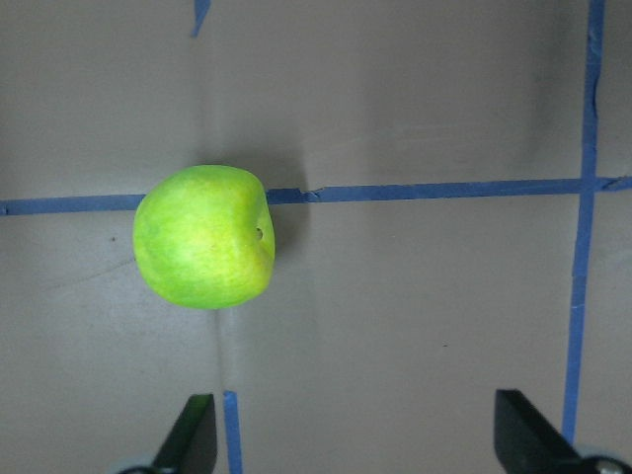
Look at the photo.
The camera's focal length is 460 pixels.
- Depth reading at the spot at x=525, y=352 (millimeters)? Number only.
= 326
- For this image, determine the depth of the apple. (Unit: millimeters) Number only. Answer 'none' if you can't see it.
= 232
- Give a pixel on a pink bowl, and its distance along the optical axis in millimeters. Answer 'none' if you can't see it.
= none
